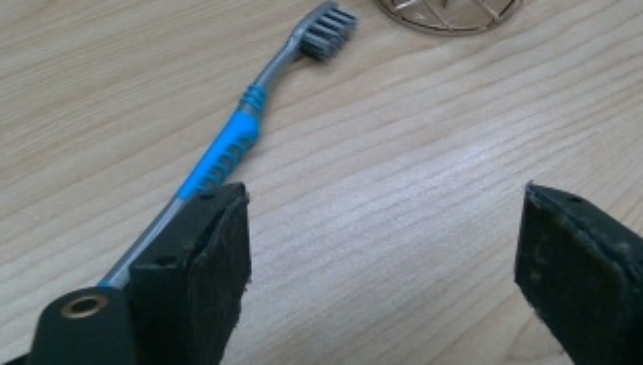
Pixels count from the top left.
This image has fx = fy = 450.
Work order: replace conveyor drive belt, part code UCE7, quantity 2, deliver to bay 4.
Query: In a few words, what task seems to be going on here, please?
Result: Possibly grasping a tabletop object
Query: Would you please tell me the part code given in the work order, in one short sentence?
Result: The part code is UCE7.
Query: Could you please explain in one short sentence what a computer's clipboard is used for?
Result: It temporarily holds copied or cut data so that it can be pasted elsewhere.
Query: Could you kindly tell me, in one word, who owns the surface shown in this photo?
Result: Unknown
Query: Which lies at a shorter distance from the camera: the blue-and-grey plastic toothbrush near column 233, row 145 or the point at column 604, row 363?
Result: The point at column 604, row 363 is closer.
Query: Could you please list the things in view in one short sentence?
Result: There is a blue and grey toothbrush, part of a round metal wire object, and two dark gripper jaws over a wood-grain surface.
